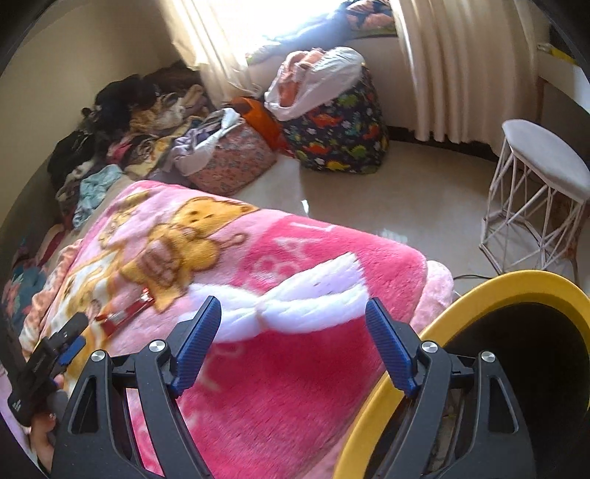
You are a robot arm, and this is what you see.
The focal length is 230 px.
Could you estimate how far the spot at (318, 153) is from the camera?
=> 102.3 centimeters
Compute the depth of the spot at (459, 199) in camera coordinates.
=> 77.7 centimeters
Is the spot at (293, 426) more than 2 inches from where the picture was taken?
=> yep
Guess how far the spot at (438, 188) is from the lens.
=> 85.3 centimeters
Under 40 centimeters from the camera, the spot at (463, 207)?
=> nope
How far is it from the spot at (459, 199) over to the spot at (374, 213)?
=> 40.6 centimeters
